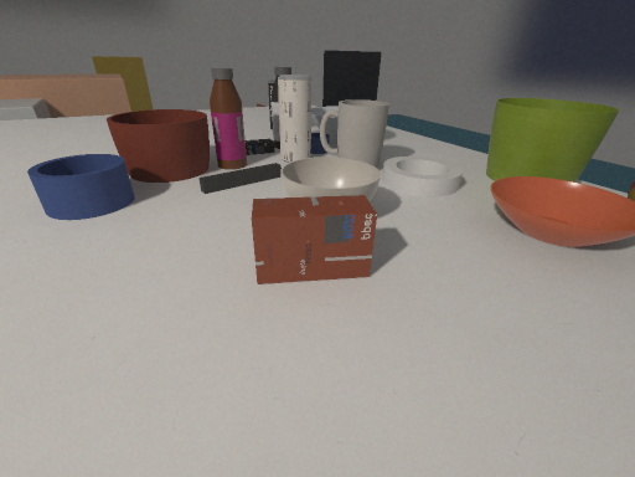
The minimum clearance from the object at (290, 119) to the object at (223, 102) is 6.0 centimeters.
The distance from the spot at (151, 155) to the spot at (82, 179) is 10.9 centimeters.
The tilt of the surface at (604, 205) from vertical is 41 deg.
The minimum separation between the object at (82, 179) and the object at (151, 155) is 2.7 centimeters.
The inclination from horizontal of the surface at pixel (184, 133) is 88 deg.
